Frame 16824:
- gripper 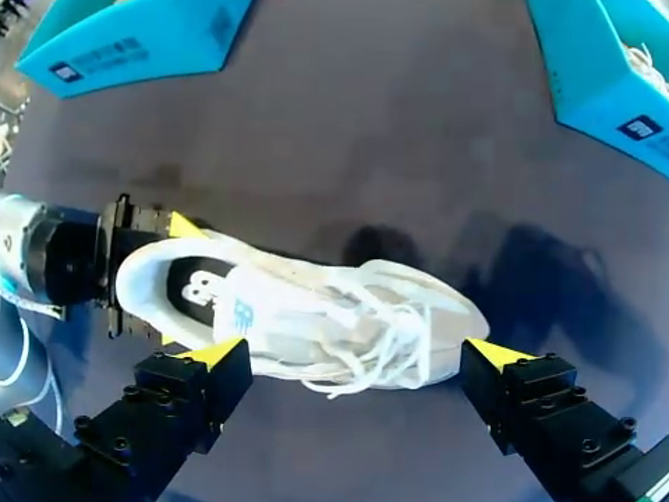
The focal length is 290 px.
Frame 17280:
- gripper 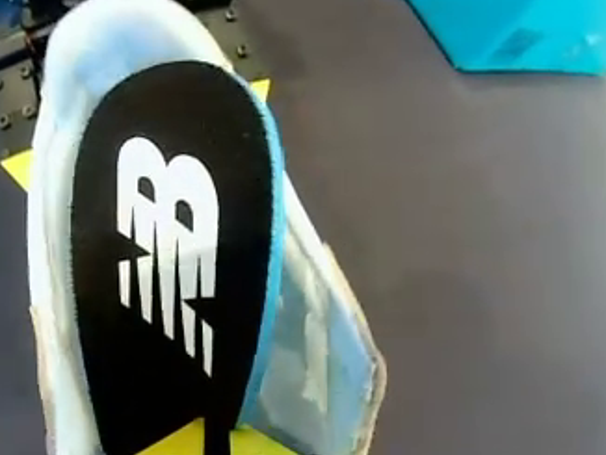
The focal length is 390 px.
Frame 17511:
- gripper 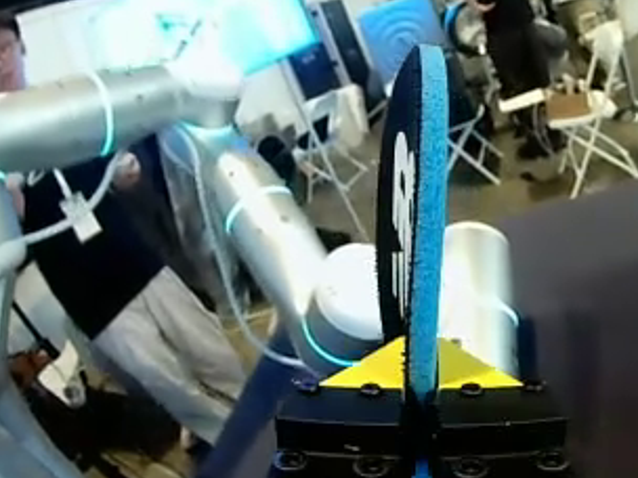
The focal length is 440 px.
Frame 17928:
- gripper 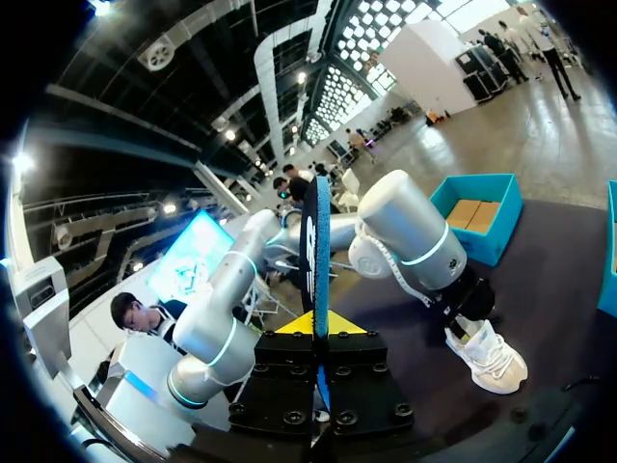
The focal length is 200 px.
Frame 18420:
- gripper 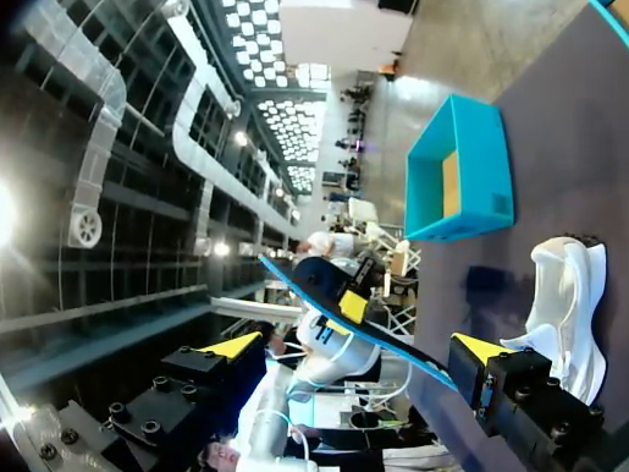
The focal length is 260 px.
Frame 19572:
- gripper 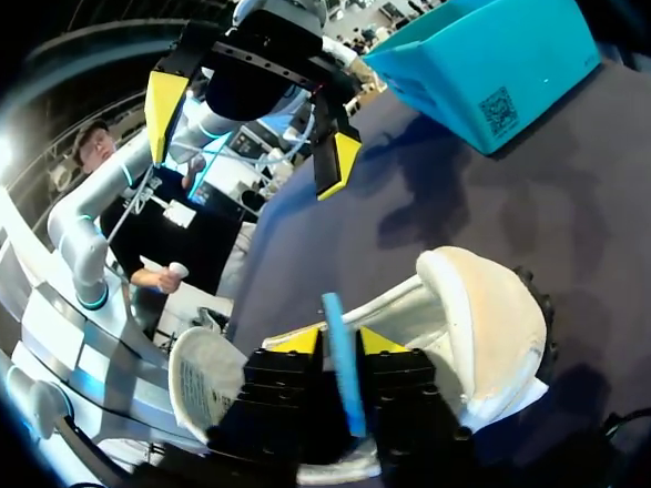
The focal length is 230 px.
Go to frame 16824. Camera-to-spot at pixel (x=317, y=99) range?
Close to 0.272m.
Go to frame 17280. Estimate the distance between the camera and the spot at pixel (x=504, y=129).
The depth is 0.268m.
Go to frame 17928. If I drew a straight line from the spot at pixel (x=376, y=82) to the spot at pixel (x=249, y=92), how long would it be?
roughly 4.421m
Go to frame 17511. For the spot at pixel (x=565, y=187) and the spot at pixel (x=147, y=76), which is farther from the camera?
The farther one is the spot at pixel (x=565, y=187).
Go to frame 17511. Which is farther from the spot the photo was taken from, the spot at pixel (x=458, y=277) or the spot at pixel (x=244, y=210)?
Probably the spot at pixel (x=244, y=210).
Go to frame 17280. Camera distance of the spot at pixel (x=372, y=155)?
I'd say 0.227m.
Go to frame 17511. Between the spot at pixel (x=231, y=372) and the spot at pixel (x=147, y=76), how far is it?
Roughly 1.184m in a straight line.
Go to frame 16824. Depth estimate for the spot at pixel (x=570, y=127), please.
It's about 0.253m away.
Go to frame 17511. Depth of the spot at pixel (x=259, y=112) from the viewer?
Depth: 3.836m.
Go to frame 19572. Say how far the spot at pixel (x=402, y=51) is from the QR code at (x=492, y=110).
The distance is about 0.111m.
